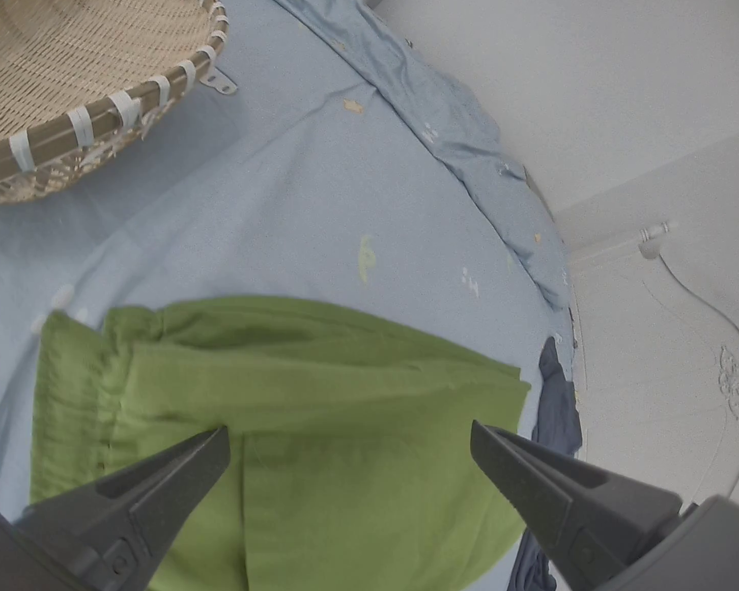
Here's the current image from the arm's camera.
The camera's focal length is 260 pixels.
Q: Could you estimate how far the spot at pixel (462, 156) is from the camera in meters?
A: 0.467
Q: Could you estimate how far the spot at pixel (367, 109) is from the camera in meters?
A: 0.349
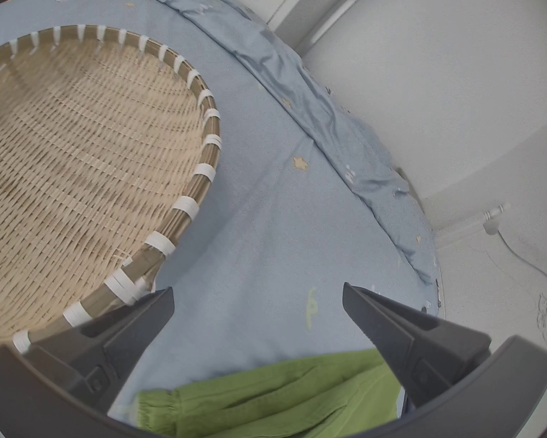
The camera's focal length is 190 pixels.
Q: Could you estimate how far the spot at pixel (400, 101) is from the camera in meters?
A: 0.998
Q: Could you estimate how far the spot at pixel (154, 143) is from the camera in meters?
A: 0.141
